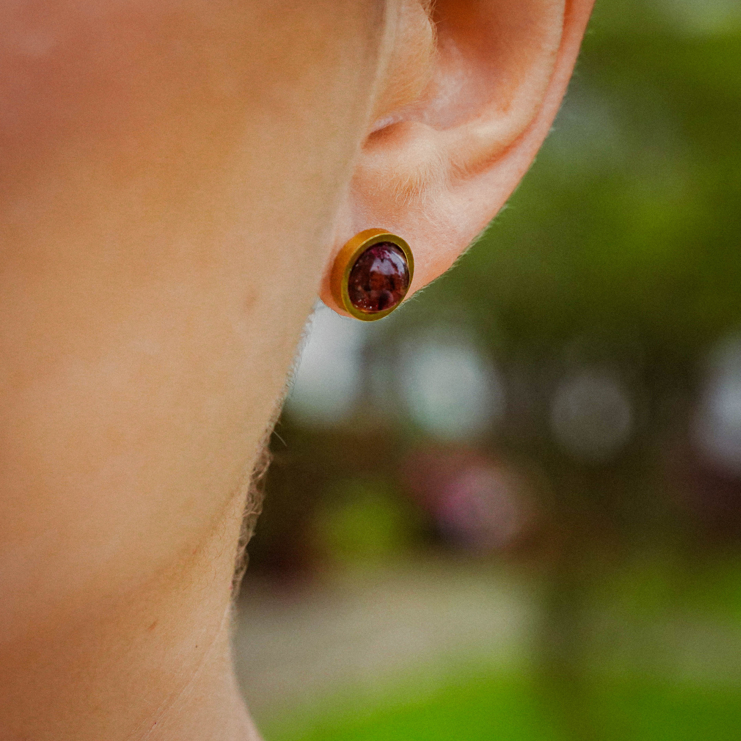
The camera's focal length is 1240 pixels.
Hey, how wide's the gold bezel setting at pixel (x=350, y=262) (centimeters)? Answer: 1.1
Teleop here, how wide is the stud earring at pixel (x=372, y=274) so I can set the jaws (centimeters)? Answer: 1.2
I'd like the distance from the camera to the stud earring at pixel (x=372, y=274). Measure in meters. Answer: 0.156
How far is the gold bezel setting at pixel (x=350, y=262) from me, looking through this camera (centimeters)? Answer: 15.3
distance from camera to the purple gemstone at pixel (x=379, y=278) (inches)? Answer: 6.2
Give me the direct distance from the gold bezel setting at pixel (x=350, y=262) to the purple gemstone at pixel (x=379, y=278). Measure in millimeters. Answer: 6
